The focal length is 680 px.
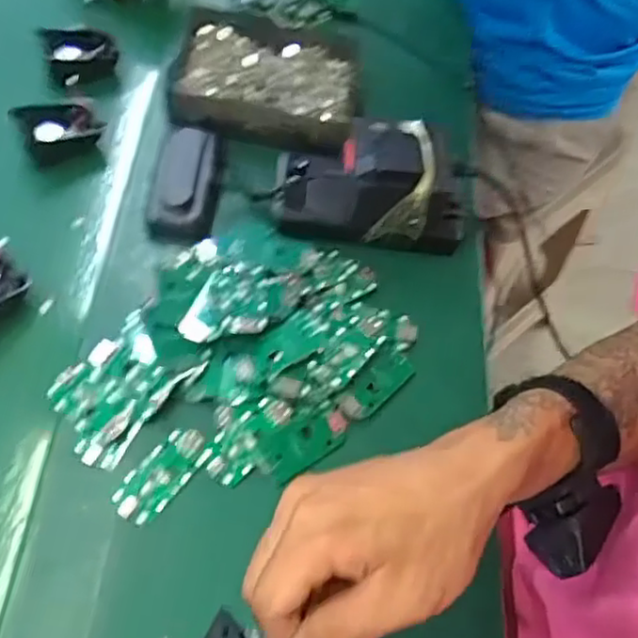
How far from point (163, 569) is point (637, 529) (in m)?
0.274

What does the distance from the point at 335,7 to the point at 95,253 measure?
36.3 cm

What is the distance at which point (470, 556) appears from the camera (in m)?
0.284

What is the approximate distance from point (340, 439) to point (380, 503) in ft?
0.618

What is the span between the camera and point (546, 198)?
2.877ft

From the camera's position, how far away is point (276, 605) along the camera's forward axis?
277 mm

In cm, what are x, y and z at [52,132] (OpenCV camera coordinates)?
(-22.0, -15.4, 56.3)

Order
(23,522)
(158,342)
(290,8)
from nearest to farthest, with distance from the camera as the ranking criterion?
(23,522)
(158,342)
(290,8)

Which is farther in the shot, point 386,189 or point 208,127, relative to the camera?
point 208,127

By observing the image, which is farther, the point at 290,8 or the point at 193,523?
the point at 290,8

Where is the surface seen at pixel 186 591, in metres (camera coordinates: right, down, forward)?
(-0.082, 0.168, 0.421)

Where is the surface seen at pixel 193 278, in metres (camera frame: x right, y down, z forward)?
(-0.093, -0.030, 0.508)

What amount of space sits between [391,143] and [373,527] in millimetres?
320

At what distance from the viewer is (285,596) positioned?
0.276 m

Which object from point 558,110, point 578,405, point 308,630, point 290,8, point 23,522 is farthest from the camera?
point 558,110

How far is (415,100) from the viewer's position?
74.2cm

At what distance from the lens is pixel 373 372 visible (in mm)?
492

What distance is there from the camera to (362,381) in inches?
19.28

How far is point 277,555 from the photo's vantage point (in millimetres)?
280

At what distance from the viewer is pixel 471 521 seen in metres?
0.289

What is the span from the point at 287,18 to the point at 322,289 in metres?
0.338

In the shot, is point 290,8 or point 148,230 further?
point 290,8

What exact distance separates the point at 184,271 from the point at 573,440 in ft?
0.985
